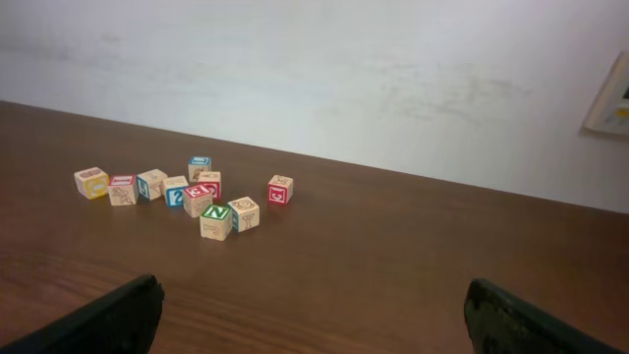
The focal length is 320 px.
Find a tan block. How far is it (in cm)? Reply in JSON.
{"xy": [246, 209], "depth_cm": 40.2}
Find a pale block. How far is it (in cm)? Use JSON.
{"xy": [149, 178], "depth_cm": 44.2}
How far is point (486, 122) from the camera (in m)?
0.56
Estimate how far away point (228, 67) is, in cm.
60.4
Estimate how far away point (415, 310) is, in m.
0.33
